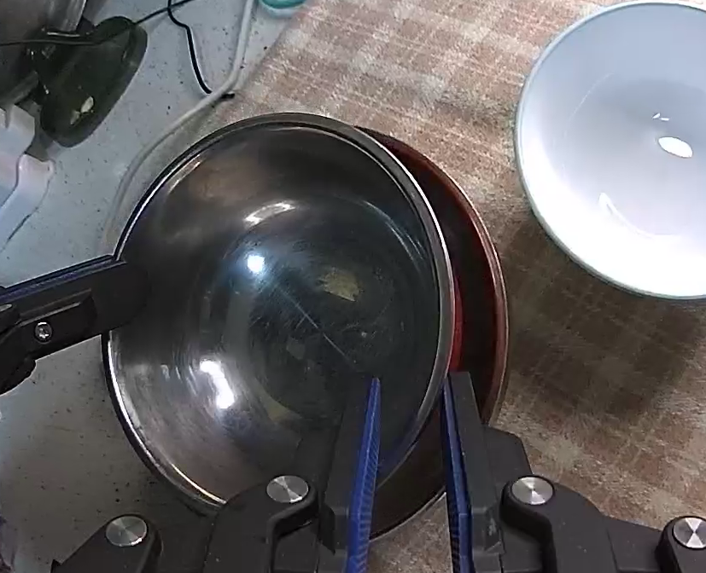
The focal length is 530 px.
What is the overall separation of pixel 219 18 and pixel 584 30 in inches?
12.40

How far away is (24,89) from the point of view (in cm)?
45.0

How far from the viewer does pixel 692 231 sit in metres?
0.16

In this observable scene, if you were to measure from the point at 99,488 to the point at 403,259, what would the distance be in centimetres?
29.1

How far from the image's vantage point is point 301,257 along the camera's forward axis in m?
0.17

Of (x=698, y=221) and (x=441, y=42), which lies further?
(x=441, y=42)

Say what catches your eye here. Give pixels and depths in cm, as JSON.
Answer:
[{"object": "plaid cloth", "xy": [662, 359], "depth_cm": 17.9}, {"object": "white bowl", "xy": [671, 154], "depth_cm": 17.2}, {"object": "dark red bowl", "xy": [483, 308], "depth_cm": 13.9}, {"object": "steel bowl", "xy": [278, 308], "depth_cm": 17.1}]

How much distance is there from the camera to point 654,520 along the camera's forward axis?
16.6cm

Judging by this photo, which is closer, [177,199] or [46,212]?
[177,199]

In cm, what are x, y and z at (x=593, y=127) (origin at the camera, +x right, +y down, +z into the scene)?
(8.9, -5.9, 17.5)

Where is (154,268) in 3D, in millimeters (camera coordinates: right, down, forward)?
(-65, -5, 165)

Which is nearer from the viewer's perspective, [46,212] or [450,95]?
[450,95]

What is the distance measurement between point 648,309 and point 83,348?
354mm

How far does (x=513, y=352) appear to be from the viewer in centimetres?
20.4

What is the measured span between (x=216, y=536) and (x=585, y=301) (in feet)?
0.56

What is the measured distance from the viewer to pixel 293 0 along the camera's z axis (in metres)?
0.33

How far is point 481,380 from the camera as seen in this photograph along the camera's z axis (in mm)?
136

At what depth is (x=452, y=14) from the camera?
0.25 meters
